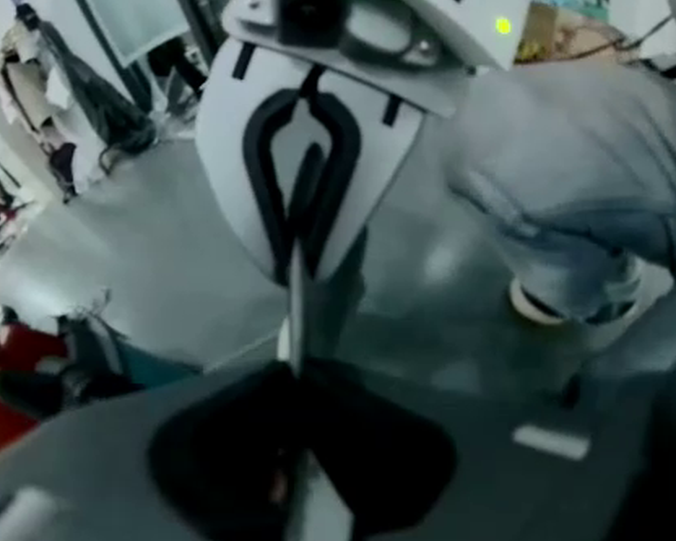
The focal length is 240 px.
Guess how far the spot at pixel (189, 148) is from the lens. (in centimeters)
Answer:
Looks like 113cm.
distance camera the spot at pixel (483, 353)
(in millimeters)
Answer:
Estimated at 457mm.
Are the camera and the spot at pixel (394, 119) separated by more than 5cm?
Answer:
Yes
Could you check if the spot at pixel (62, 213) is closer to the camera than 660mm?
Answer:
No
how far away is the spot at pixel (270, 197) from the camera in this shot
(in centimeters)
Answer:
That's 12cm.
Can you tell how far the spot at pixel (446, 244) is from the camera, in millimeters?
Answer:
Close to 589mm.
